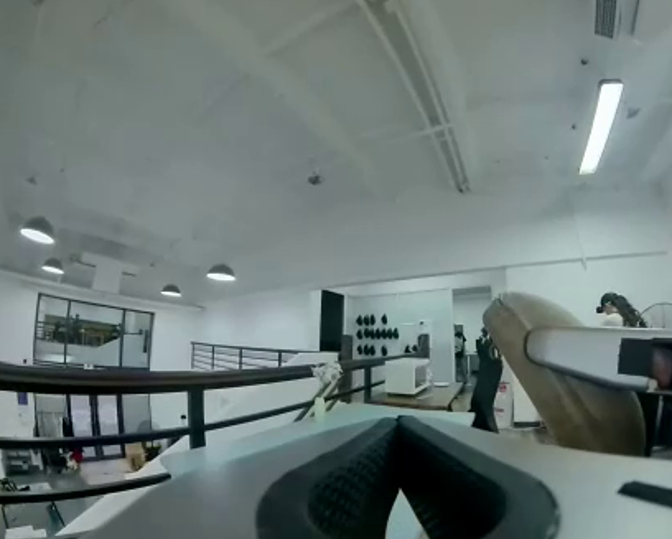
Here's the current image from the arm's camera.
The surface at (518, 406) — depth?
(A) 0.6 m
(B) 1.1 m
(C) 2.3 m
(D) 4.7 m
C
distance from the surface at (518, 406) to the surface at (546, 271)?
(A) 1.8 m
(B) 3.5 m
A
Could you estimate how far the surface at (262, 290) is from the camera?
(A) 9.1 m
(B) 5.3 m
B
What's the range from the camera to the surface at (455, 81)?
(A) 1.8 m
(B) 2.7 m
A
what depth is the surface at (618, 223) at
(A) 0.4 m
(B) 1.9 m
(C) 0.6 m
(D) 1.1 m
B
How far off is the surface at (490, 254) from the surface at (618, 223)?
(A) 5.5 m
(B) 1.9 m
(C) 3.2 m
(D) 1.1 m
B
What depth does the camera see the surface at (546, 271) at?
(A) 1.1 m
(B) 5.3 m
(C) 2.4 m
C
Estimate depth: the surface at (490, 254).
(A) 1.4 m
(B) 2.9 m
B
